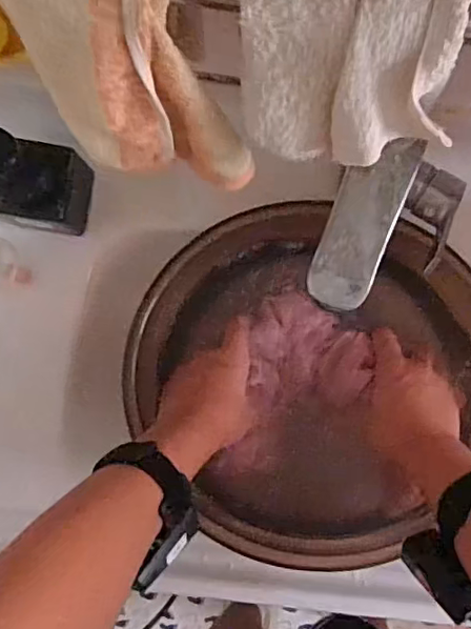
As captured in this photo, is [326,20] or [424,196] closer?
[326,20]

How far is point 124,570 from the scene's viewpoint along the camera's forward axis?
36.4 centimetres

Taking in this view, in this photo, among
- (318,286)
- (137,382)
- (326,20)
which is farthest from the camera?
(137,382)

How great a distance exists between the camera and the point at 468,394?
54.1cm

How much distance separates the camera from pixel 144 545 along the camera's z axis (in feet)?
1.27

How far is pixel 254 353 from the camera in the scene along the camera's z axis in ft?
1.82

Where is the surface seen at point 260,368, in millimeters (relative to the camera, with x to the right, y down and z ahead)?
(25, 50, 551)

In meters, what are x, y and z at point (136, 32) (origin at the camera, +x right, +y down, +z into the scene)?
(-0.044, -0.130, 0.293)

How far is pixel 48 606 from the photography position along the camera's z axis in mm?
317

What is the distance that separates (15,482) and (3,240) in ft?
0.75

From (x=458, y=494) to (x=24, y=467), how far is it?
40.5cm

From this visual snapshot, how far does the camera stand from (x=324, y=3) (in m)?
0.27

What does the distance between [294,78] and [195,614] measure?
3.884 ft

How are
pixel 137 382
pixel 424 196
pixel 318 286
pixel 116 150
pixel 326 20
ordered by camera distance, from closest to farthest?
pixel 326 20 < pixel 318 286 < pixel 116 150 < pixel 424 196 < pixel 137 382

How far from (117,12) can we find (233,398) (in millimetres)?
317

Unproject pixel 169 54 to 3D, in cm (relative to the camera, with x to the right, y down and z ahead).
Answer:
(-3.1, -12.9, 31.2)

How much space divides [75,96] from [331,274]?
179 mm

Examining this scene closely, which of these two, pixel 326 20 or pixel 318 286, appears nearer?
pixel 326 20

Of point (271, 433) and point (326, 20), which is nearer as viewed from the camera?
point (326, 20)

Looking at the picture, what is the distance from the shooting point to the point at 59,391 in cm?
60.5

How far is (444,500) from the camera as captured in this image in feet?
1.36

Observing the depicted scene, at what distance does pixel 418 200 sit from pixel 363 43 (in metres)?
0.22

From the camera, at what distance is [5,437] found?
0.60m
